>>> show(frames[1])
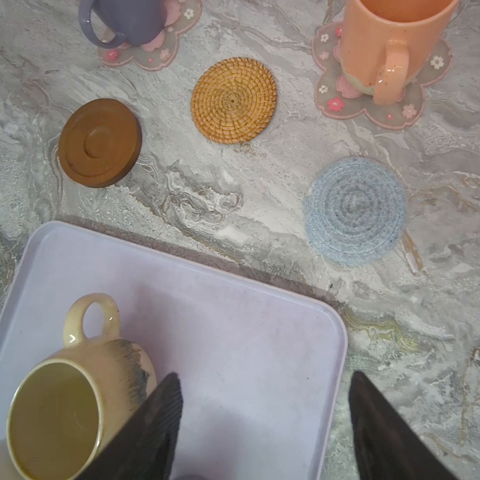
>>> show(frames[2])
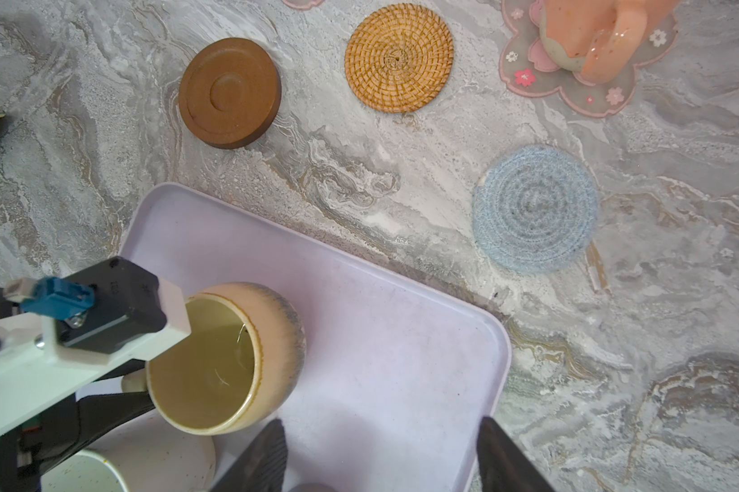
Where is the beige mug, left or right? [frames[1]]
left
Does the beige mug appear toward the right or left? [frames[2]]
right
